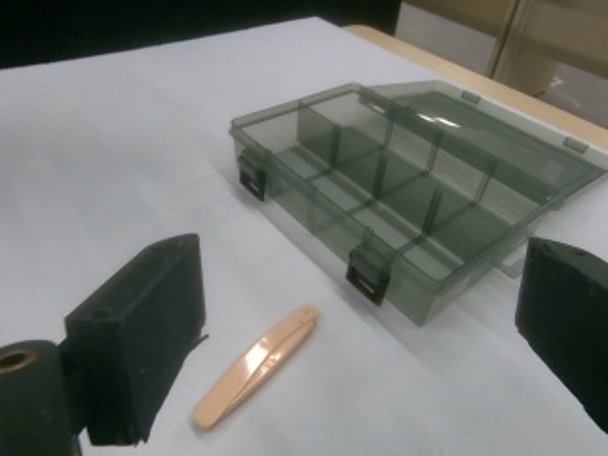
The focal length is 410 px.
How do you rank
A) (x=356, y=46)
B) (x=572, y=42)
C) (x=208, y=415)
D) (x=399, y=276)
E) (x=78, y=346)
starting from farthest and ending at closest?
1. (x=572, y=42)
2. (x=356, y=46)
3. (x=399, y=276)
4. (x=208, y=415)
5. (x=78, y=346)

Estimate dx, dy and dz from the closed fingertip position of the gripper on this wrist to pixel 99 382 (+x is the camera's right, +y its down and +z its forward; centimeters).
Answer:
(-4.5, 1.7, -4.7)

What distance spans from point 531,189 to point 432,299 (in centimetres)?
13.1

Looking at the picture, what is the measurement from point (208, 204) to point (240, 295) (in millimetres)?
87

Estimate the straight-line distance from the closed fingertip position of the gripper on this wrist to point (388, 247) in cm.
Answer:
10.9

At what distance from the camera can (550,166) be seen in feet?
1.138

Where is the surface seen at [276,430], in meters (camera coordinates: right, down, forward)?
(-0.012, 0.091, 0.186)

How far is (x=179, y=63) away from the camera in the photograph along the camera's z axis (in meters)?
0.479

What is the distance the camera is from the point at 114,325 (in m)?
0.061

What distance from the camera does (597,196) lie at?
1.075 ft

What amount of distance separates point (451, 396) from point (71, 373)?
0.185 m

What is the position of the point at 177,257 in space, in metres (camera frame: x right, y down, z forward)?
(-0.024, 0.006, 0.081)

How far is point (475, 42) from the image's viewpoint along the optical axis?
6.823 feet

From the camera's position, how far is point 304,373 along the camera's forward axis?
0.206 metres

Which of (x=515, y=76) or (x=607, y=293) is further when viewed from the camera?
(x=515, y=76)

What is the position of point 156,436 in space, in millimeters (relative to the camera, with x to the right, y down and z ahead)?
(-64, 91, 182)

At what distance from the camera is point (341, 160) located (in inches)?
12.73

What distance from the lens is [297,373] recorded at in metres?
0.206

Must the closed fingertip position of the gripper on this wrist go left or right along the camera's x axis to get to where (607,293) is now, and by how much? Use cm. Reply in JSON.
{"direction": "right", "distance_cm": 3.9}

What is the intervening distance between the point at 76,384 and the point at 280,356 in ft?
0.489

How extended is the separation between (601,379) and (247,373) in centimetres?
15.6

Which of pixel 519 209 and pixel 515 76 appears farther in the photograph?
pixel 515 76

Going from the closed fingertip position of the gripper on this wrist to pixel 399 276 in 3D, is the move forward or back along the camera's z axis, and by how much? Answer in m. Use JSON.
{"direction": "forward", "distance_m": 0.103}

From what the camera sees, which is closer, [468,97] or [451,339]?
[451,339]

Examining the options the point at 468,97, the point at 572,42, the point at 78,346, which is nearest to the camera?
the point at 78,346

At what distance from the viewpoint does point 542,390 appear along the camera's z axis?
0.204 meters

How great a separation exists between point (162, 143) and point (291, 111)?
0.376 ft
